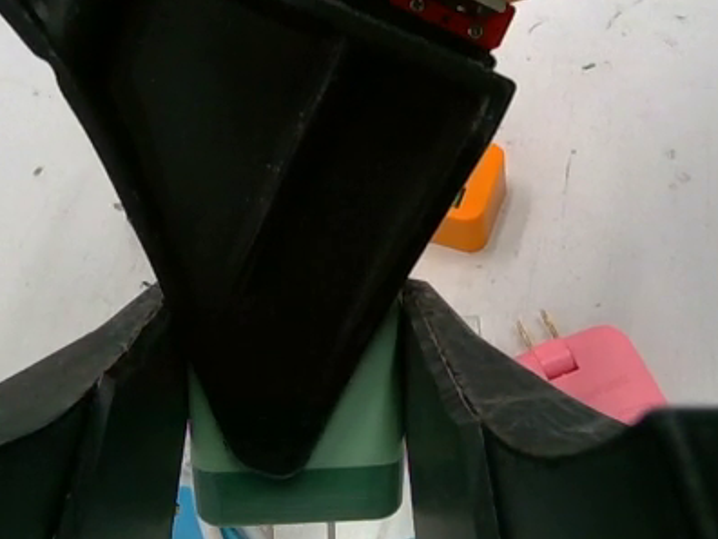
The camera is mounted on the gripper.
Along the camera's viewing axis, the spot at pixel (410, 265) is 11 cm out.
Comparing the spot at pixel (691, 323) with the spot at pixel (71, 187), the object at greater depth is the spot at pixel (71, 187).
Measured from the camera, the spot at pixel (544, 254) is 36 cm away.
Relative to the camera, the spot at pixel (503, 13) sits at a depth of 11 cm.
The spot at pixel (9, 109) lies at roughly 48 cm from the camera.
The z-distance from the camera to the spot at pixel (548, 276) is 35 cm.
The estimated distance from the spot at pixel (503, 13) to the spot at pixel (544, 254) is 26 cm.
